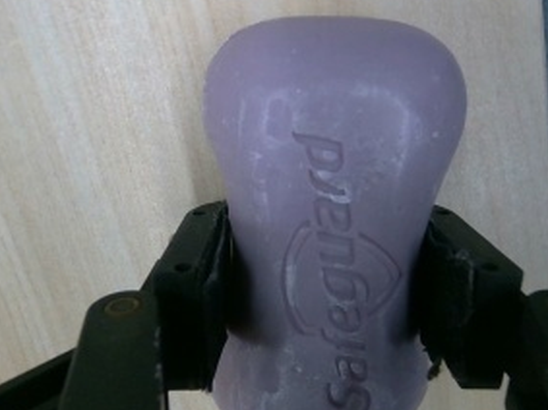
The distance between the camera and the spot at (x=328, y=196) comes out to 2.5 in.
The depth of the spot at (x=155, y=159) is 4.2 in.
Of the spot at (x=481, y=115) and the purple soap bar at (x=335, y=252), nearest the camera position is the purple soap bar at (x=335, y=252).
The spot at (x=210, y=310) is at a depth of 2.8 in.
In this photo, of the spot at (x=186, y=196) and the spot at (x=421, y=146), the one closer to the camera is the spot at (x=421, y=146).
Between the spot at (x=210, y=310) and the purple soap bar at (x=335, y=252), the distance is 0.9 in.
